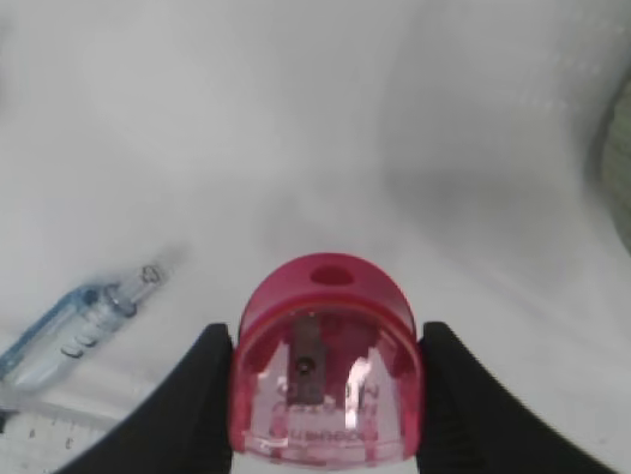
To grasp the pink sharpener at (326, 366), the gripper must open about 3.2 cm.
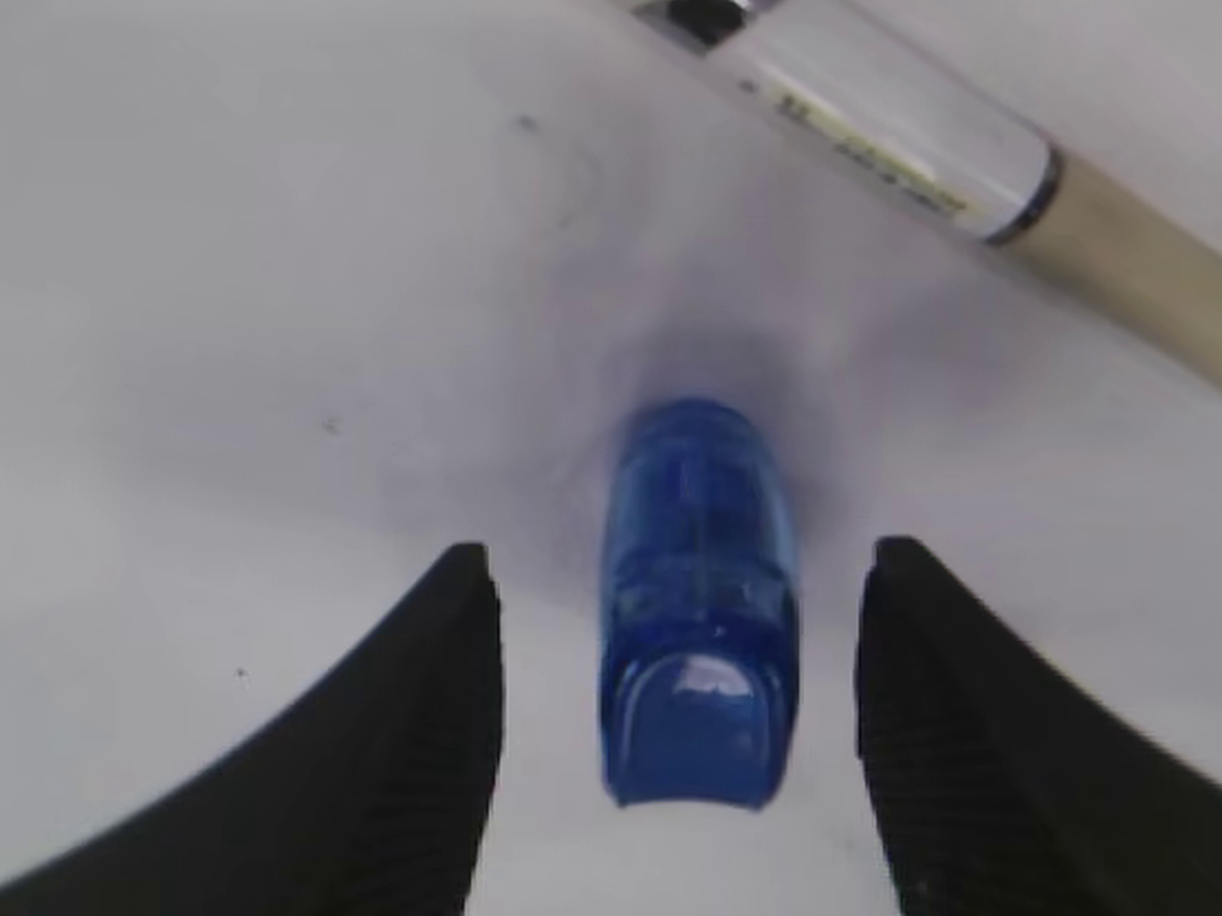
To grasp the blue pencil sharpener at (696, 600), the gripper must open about 1.9 cm.
